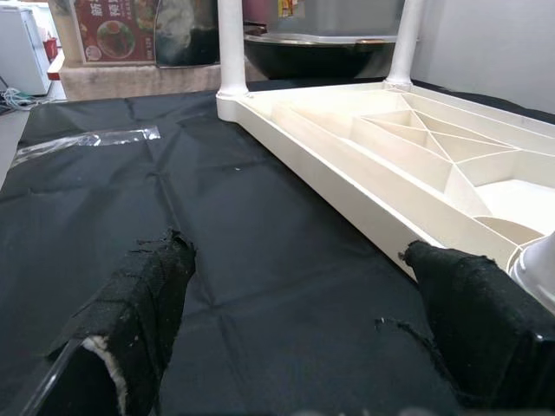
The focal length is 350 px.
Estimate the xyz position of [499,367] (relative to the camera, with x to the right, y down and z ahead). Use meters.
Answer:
(0.042, 0.030, 0.066)

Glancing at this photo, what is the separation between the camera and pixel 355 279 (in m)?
0.248

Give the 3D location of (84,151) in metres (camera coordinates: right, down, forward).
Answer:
(-0.237, -0.068, 0.429)

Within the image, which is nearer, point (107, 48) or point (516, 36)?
point (516, 36)

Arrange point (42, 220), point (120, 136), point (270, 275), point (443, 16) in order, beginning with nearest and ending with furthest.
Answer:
point (270, 275) → point (42, 220) → point (120, 136) → point (443, 16)

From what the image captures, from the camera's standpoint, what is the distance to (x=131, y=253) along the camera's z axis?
83mm

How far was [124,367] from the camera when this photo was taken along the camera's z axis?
64 mm

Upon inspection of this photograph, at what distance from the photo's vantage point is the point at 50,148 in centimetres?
43.6

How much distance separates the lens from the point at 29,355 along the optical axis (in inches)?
7.55

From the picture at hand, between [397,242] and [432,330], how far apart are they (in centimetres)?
17.4

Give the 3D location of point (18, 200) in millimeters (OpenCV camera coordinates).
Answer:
(-244, -6, 329)

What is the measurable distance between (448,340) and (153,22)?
1042 millimetres

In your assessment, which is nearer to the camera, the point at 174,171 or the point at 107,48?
the point at 174,171

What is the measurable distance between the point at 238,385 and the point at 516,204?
30.5 cm

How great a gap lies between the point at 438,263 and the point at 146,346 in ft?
0.234

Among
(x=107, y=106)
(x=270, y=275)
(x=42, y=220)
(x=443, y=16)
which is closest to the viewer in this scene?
(x=270, y=275)

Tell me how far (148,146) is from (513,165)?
429mm

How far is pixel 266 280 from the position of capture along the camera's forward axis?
0.245m

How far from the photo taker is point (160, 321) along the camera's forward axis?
0.251ft

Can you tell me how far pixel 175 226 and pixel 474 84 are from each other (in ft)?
2.353

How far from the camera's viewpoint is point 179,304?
89mm

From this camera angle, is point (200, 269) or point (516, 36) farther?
point (516, 36)

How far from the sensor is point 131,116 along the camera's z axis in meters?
0.560
